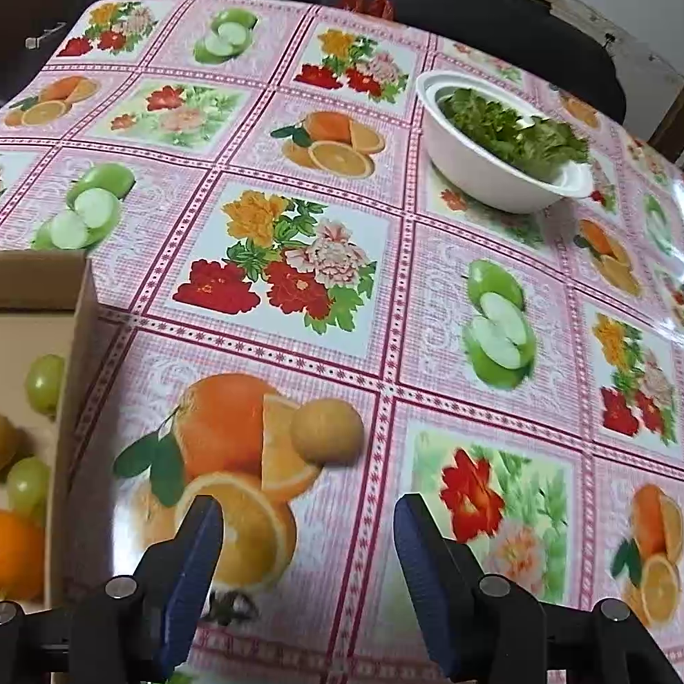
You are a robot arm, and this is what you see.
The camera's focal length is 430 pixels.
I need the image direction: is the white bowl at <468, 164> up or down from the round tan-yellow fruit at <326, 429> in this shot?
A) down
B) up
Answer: B
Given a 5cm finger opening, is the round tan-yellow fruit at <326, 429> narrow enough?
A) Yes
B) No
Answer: A
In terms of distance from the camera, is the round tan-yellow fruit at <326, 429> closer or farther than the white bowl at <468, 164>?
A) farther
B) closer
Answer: B
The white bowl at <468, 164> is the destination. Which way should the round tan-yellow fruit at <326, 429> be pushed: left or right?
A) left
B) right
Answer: B
